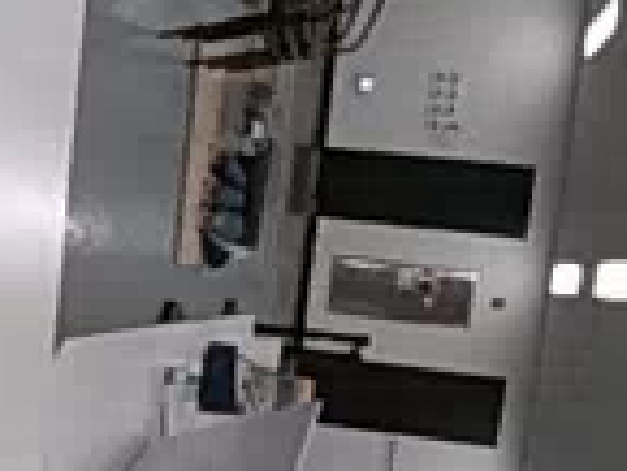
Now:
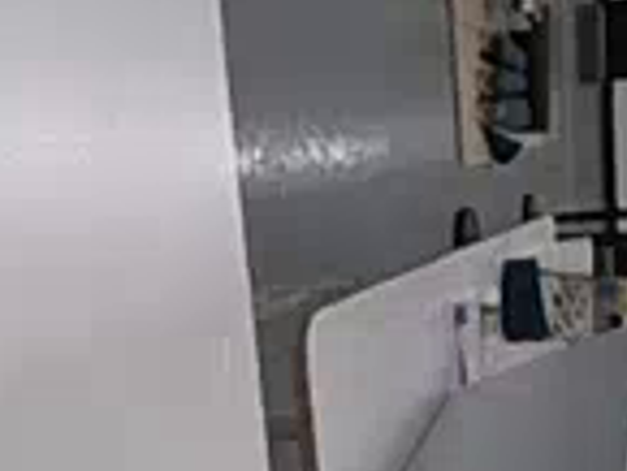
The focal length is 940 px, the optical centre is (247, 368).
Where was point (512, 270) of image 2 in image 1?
[215, 350]
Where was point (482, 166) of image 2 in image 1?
[193, 266]
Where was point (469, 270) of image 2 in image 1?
[180, 342]
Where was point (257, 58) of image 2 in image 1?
hidden
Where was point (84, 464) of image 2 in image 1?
out of view
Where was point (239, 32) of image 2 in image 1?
out of view
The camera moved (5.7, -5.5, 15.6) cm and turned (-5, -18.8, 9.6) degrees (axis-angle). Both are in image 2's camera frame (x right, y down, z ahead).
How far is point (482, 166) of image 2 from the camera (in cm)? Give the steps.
Match in image 1: (193, 266)
Lens distortion: small
Corrected for the turn = (193, 266) rotated by (5, 18.8, -9.6) degrees = (483, 161)
Parallax in y = 161 - 166 = -5 px, too small to triangulate
Depth ≈ 464.0 cm
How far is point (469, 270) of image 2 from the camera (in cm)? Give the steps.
Match in image 1: (180, 342)
Lens distortion: small
Corrected for the turn = (180, 342) rotated by (5, 18.8, -9.6) degrees = (482, 242)
Parallax in y = 242 - 270 = -28 px
Pixels from centre = 242 - 368 = -126 px
Depth = (focal length * move down - pixels from centre * move ahead) / parallax = (940 * (-5.5) - (-126) * 15.6) / (-28) = (-5170 - (-1965.6)) / (-28) = -3204.4 / (-28) = 114.4 cm
